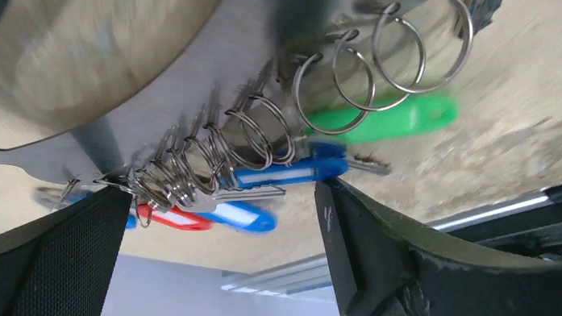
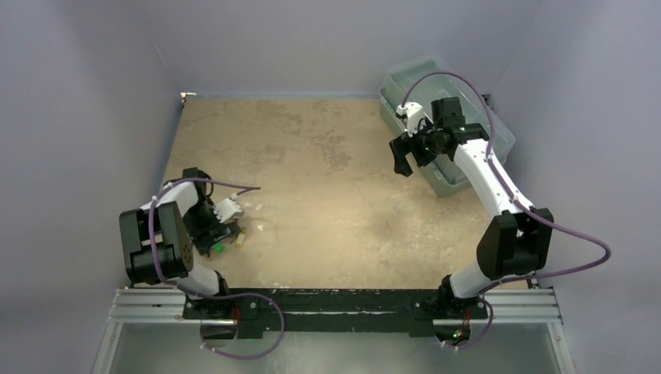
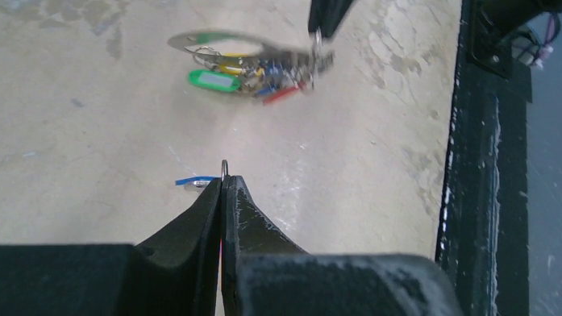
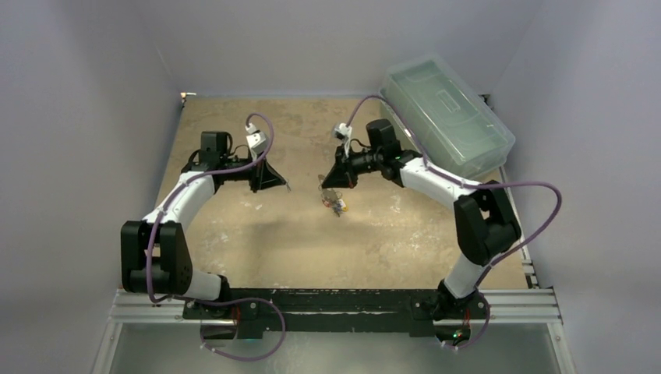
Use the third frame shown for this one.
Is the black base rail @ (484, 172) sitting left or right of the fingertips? Right for the black base rail @ (484, 172).
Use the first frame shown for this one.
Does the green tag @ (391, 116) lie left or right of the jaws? The answer is right.
